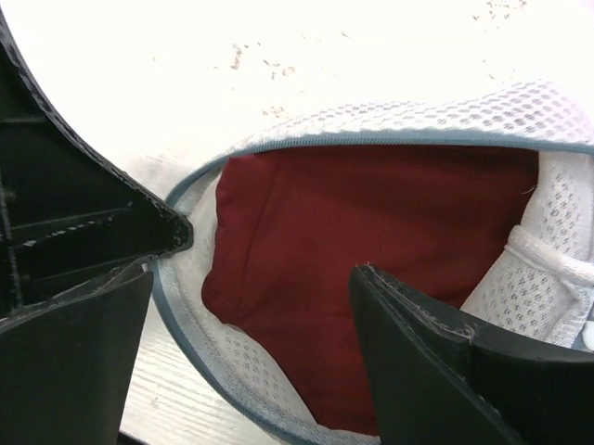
- far object point <290, 253> vs point <26, 129>: point <290, 253>
- point <49, 22> z-depth (millimetres): 300
- point <455, 167> depth estimate (millimetres): 167
